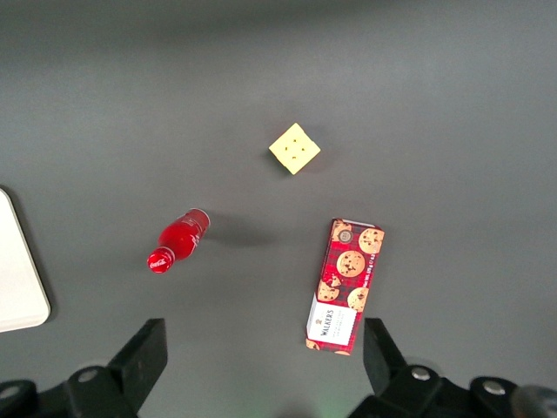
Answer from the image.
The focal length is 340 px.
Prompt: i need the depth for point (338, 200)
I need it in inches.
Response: About 22.9 inches

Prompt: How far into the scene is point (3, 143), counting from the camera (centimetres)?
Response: About 54.9 centimetres

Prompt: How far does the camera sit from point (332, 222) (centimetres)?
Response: About 59.0 centimetres

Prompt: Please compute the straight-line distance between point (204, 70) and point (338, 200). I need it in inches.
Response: About 12.0 inches

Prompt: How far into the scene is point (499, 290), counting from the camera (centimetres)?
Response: About 62.7 centimetres

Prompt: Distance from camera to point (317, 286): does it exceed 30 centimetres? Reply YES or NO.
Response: YES

